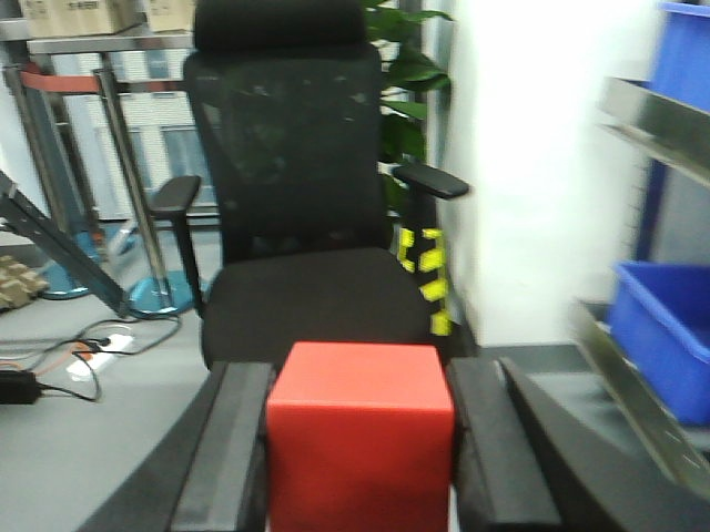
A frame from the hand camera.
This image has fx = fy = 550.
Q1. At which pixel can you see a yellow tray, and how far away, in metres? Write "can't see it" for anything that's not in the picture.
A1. can't see it

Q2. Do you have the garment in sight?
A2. No.

